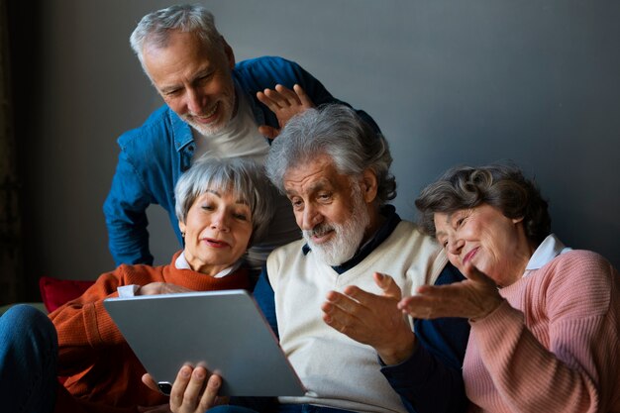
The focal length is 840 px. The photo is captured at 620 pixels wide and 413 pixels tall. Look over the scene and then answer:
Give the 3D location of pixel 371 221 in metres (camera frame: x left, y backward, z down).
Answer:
(-0.17, -2.25, 0.04)

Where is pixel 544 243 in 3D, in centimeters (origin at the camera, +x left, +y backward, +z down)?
(-56, -201, 9)

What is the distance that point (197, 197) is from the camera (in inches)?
96.3

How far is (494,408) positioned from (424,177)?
4.39ft

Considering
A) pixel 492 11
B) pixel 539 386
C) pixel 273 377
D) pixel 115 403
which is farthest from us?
pixel 492 11

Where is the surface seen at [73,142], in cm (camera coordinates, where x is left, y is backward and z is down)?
(105, -373, -29)

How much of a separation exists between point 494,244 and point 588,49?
980mm

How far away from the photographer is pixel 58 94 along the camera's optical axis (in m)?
3.73

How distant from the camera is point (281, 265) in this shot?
229 centimetres

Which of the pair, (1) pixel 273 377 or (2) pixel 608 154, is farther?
(2) pixel 608 154

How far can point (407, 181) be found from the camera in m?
3.04

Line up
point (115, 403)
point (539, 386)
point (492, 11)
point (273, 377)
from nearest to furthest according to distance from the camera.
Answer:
1. point (539, 386)
2. point (273, 377)
3. point (115, 403)
4. point (492, 11)

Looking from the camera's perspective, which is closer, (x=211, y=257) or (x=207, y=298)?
(x=207, y=298)

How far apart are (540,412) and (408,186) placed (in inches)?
59.9

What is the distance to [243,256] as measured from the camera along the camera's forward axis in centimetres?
255

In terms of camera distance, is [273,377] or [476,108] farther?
[476,108]

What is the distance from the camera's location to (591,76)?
2689 mm

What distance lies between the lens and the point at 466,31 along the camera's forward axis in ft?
9.35

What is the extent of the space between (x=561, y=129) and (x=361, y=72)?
2.46 ft

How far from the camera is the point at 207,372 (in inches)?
77.3

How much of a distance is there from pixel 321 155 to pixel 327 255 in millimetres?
258

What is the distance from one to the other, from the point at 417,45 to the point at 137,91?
127 centimetres

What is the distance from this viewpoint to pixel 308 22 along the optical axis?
10.4 ft
